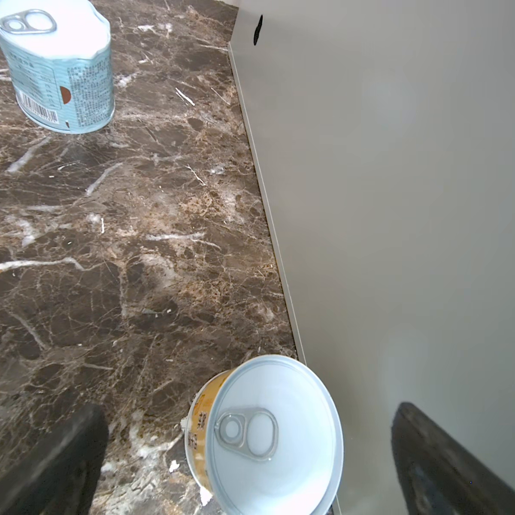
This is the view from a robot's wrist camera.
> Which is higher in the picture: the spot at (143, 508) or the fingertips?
The fingertips
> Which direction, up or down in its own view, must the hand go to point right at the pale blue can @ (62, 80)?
Up
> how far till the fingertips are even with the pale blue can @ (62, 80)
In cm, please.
Approx. 17.7 cm
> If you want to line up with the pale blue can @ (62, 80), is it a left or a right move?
Left
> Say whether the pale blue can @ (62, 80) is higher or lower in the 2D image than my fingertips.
Higher
